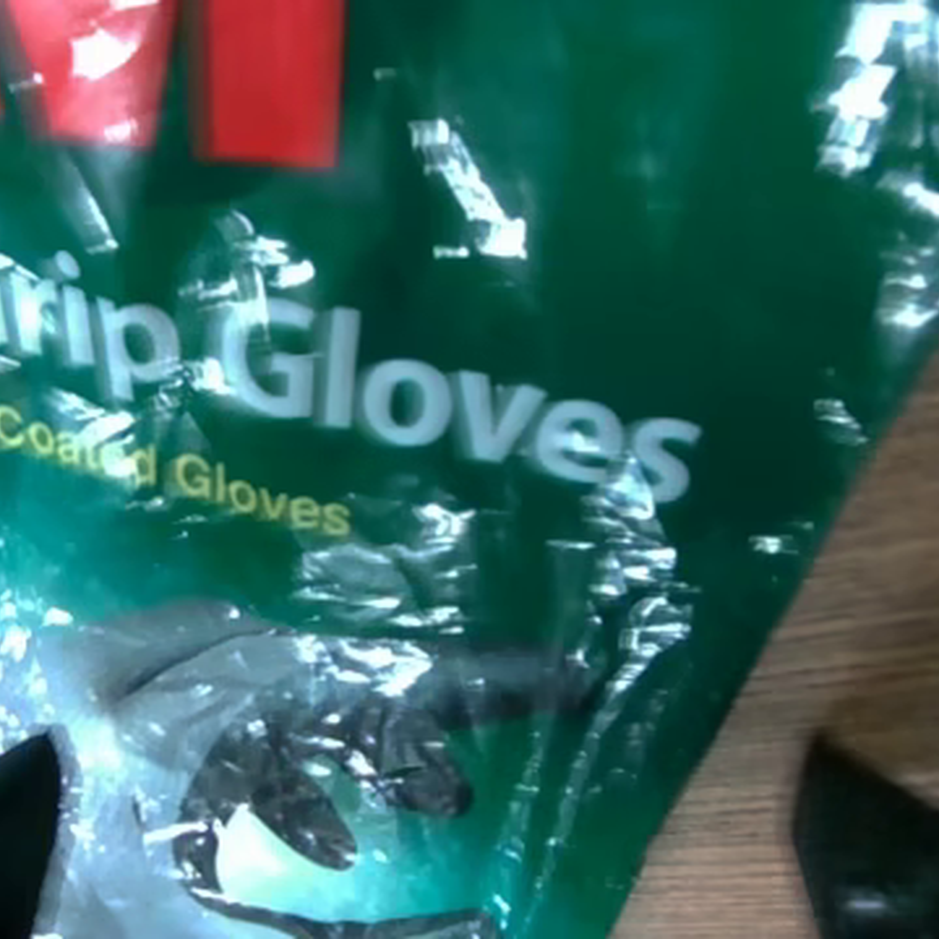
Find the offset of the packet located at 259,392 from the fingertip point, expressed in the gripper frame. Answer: left: 1.3 cm / up: 4.9 cm / back: 1.0 cm
